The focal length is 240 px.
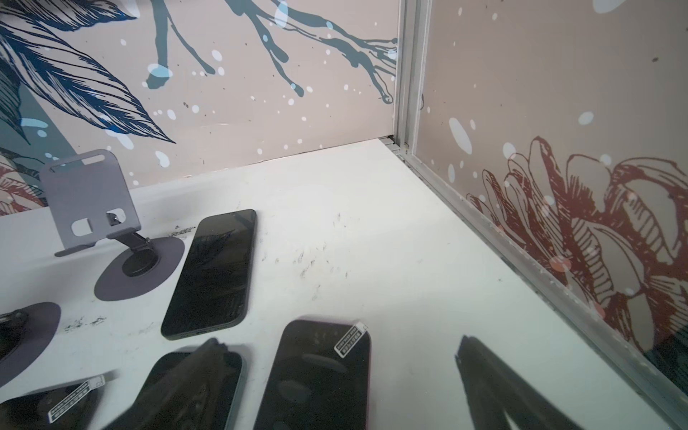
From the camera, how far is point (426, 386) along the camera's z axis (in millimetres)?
170

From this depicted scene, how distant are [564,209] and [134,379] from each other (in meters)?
0.413

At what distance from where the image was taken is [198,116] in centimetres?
41.1

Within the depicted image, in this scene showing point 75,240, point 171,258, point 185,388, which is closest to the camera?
point 185,388

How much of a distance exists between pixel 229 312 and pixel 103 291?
151 millimetres

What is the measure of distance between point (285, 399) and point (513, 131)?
0.339 m

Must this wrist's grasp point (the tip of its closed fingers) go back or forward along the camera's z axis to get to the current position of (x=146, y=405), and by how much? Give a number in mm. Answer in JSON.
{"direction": "back", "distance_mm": 31}

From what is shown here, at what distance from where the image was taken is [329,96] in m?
0.450

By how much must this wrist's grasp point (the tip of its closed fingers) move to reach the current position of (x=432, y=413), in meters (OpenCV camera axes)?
(0.060, 0.074, 0.065)

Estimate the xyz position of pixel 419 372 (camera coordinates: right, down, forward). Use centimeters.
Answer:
(5.6, 11.0, 17.7)

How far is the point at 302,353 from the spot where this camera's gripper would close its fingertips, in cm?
10.6

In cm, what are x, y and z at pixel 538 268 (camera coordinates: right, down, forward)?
(23.0, 6.3, 28.5)

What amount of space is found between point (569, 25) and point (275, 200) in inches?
13.88

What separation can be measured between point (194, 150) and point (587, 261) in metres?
0.566

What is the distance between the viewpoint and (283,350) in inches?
7.31

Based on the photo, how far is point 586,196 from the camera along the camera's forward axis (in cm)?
22.7

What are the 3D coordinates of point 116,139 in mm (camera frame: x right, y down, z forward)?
(-370, -110, 395)

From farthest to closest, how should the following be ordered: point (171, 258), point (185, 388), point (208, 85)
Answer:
1. point (208, 85)
2. point (171, 258)
3. point (185, 388)

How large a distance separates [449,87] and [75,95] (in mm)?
557

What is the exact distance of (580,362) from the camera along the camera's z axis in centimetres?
17.4

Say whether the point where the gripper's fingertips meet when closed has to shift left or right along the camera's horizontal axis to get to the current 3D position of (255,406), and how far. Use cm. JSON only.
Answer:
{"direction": "left", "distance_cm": 6.0}

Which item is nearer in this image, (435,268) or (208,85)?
(435,268)

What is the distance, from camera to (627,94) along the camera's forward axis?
0.603 feet

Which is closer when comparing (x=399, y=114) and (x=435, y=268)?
(x=435, y=268)

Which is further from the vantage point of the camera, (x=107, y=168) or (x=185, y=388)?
(x=107, y=168)

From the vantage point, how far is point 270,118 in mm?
442

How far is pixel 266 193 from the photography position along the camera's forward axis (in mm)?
364
